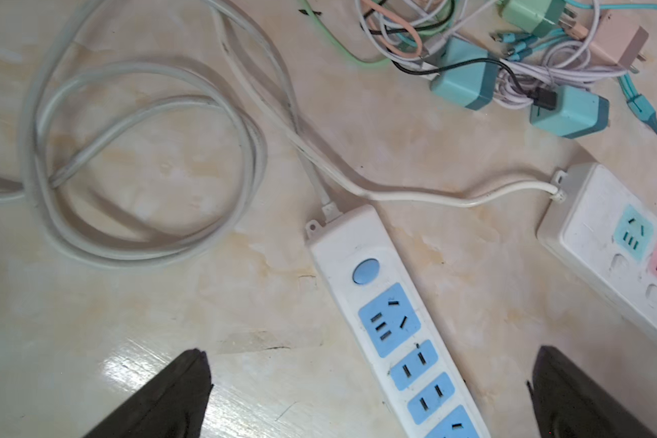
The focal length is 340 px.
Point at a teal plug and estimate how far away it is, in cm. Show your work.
Location: (579, 115)
Opposite edges: (562, 137), (578, 89)
Apparent size = √((578 − 562)² + (137 − 89)²) = 51 px
Real size ≈ 4.2 cm
Distance = focal length × real size / apparent size = 340 × 4.2 / 51 = 28.0 cm
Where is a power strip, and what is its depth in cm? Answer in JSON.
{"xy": [600, 229], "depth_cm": 27.8}
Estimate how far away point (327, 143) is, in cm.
25.8
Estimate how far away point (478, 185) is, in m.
0.288
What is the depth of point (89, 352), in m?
0.206
